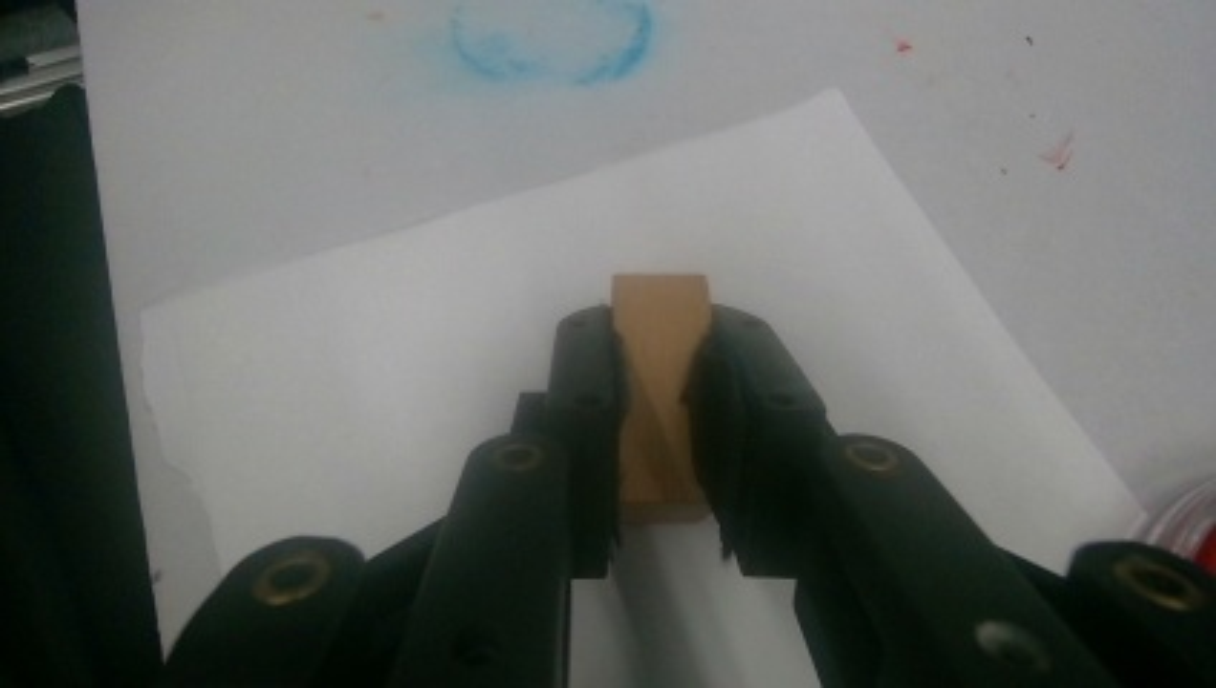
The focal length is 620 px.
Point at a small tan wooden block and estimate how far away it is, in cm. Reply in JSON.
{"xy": [661, 302], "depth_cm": 10.0}
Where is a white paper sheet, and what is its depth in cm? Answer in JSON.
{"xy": [336, 368], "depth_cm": 11.6}
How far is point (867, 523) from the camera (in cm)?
6.1
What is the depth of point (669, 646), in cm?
9.7
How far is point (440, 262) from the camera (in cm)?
12.5
